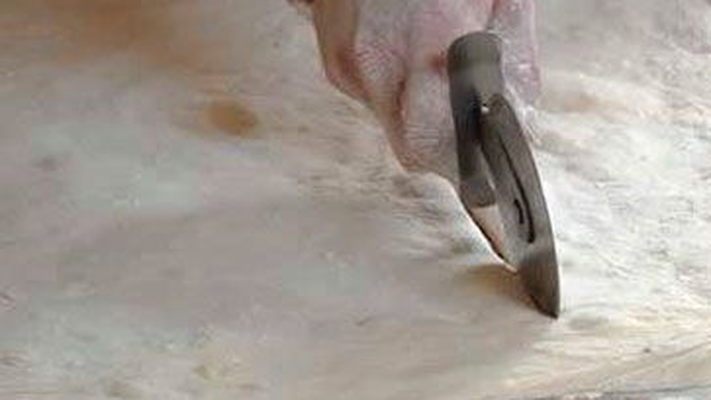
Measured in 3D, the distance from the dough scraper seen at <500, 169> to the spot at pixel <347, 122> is 0.3 m.
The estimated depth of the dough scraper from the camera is 1.8 m.
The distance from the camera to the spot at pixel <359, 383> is 1.7 m.
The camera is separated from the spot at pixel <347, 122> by 2.0 m.
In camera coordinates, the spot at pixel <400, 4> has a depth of 1.9 m.
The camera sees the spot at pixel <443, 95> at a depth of 1.8 m.
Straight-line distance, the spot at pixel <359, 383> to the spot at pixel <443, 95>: 0.2 m.
